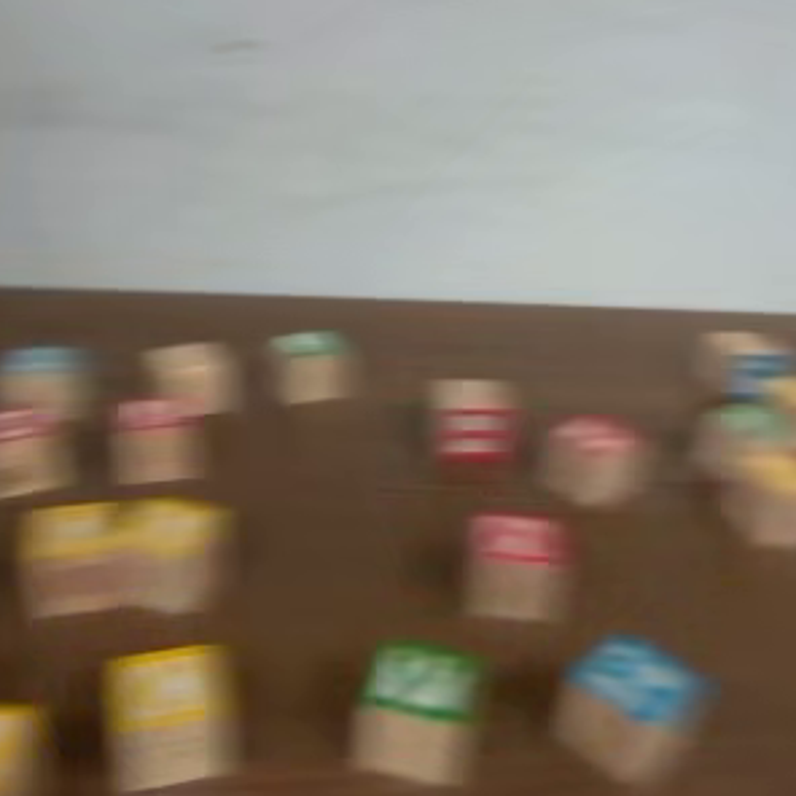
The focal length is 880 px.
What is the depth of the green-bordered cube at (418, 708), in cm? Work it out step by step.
Real size: about 4.2 cm
Opposite edges: (406, 775), (430, 646)
Size in the image = sqrt((430 - 406)^2 + (775 - 646)^2) = 131 px
Distance = focal length * real size / size in the image = 880 * 4.2 / 131 = 28.2 cm
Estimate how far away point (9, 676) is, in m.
0.315
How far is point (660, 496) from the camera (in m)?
0.444
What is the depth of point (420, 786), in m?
0.288
